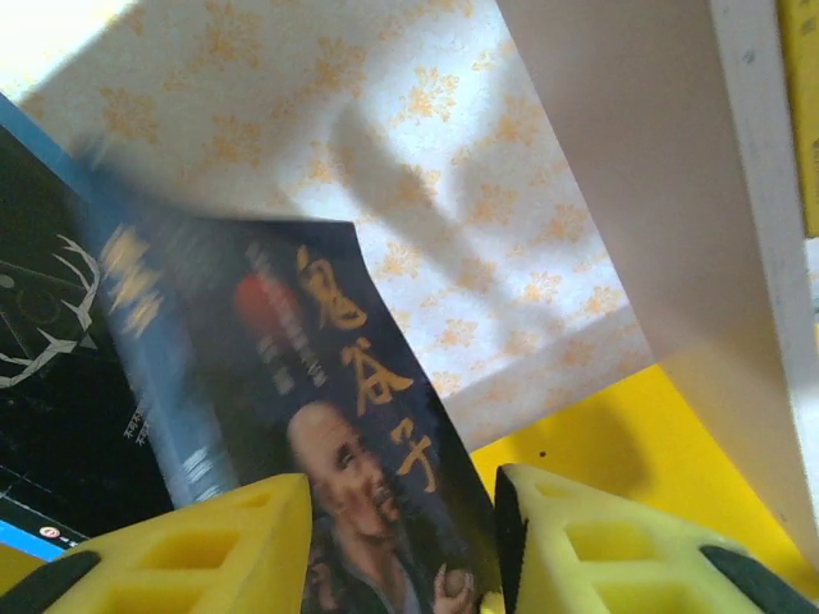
Depth of the yellow-spined book from the viewer?
A) 21 centimetres B) 11 centimetres
=> B
How far is the yellow-spined book laterally from where the fingertips are?
A) right 8 centimetres B) left 8 centimetres
=> A
In the picture from the camera on the wrist, what's the up/down difference between the yellow-spined book and the gripper's direction line?
A) down 8 centimetres B) up 8 centimetres
=> B
